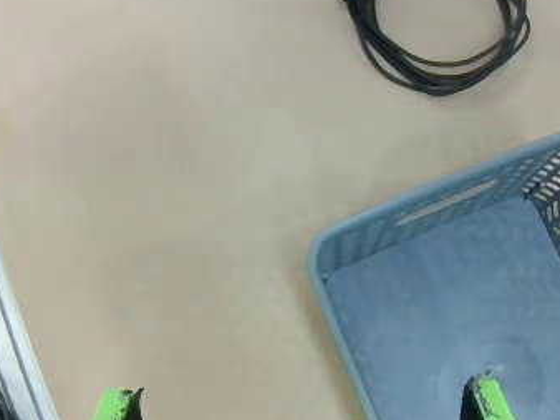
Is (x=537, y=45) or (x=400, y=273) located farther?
(x=537, y=45)

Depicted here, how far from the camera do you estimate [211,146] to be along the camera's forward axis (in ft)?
1.660

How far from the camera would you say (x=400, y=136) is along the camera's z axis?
50.5 centimetres

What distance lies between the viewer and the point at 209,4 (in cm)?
53.9

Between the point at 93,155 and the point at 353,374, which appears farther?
the point at 93,155

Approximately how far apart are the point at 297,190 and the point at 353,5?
0.589 feet

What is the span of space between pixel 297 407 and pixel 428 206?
186 millimetres

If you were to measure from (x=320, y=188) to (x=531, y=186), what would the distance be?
0.575 feet

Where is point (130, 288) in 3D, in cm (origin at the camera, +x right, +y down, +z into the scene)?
(-12.3, 6.3, 48.0)

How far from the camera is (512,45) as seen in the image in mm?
505

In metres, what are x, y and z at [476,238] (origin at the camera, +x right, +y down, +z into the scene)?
(0.162, 0.023, 0.478)

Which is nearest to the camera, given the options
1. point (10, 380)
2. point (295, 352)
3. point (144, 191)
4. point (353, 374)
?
point (353, 374)

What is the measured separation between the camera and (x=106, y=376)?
463mm

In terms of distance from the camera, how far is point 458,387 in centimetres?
45.1

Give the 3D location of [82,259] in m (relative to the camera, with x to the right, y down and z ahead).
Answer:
(-0.167, 0.041, 0.486)

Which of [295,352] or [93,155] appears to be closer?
[295,352]

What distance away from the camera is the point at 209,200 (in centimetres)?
49.5

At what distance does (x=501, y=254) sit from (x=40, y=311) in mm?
390

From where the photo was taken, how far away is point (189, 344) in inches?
18.42

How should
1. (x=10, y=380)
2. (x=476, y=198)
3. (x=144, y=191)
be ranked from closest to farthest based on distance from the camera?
(x=476, y=198)
(x=144, y=191)
(x=10, y=380)

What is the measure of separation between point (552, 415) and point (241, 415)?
0.257m

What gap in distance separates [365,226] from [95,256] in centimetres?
23.7

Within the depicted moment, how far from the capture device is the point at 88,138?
0.510 m
